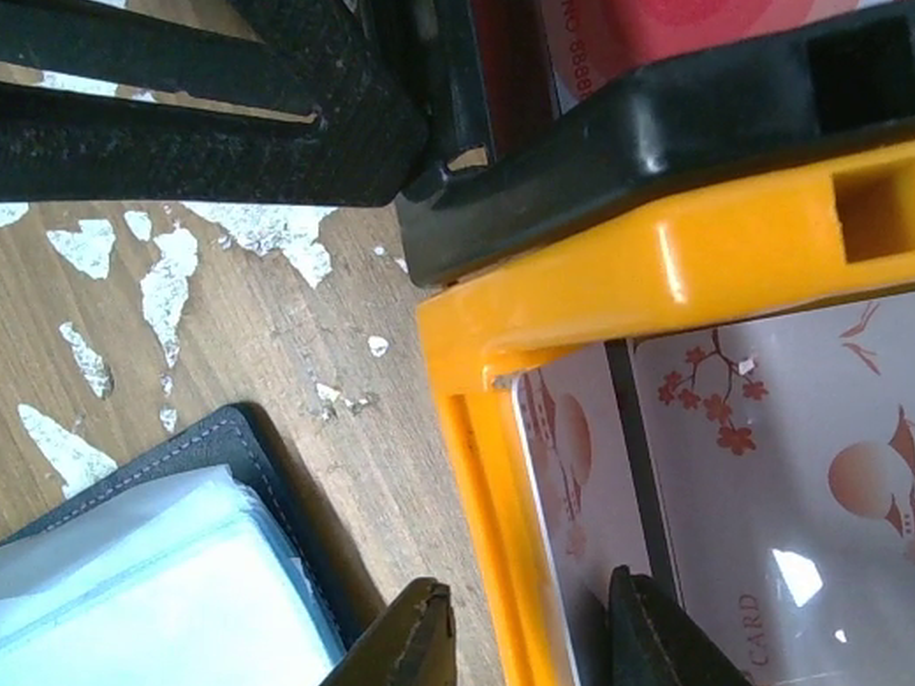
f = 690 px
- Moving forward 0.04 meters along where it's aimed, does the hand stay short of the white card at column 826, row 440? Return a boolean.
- false
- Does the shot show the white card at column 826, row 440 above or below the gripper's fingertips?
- In the shot, the white card at column 826, row 440 is above the gripper's fingertips.
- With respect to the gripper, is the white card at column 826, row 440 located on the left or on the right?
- From the hand's current position, the white card at column 826, row 440 is to the right.
